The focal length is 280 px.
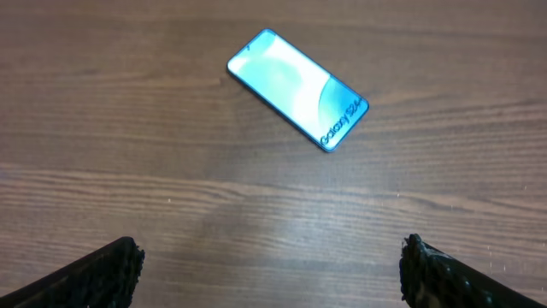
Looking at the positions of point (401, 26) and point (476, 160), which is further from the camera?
point (401, 26)

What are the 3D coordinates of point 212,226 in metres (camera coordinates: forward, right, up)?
(0.275, -0.061, -0.071)

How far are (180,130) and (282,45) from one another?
15.5cm

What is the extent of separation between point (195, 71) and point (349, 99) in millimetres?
185

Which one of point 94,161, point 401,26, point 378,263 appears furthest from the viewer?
point 401,26

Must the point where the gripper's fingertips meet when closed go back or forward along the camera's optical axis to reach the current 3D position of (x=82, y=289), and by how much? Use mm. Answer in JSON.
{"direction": "back", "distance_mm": 27}

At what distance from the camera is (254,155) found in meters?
0.299

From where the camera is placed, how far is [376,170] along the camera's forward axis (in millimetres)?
296

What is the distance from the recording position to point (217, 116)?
1.026ft

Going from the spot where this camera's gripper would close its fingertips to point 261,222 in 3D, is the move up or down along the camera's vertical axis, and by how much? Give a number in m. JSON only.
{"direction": "down", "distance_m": 0.033}

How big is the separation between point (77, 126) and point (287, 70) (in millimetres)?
244

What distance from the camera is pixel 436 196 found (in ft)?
0.945

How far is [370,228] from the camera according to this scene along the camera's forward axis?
277 millimetres

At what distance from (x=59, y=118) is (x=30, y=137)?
0.113 feet

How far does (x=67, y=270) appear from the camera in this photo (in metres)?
0.068

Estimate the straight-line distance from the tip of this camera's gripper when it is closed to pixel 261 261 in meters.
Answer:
0.184

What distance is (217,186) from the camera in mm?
287

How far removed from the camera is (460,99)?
1.062 ft

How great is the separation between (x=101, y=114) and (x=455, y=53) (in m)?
0.432

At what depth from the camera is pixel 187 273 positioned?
261 mm

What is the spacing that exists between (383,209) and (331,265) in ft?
0.257

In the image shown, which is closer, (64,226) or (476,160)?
(64,226)

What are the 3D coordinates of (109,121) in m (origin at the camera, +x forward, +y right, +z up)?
(0.309, -0.185, 0.038)

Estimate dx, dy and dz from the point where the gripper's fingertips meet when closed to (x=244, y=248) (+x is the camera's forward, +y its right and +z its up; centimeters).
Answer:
(17.4, -2.9, -5.7)

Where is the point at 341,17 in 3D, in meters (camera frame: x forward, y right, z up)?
(0.359, 0.087, 0.178)

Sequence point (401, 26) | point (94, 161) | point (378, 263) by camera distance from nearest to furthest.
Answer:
1. point (378, 263)
2. point (94, 161)
3. point (401, 26)

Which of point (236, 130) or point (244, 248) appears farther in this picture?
point (236, 130)
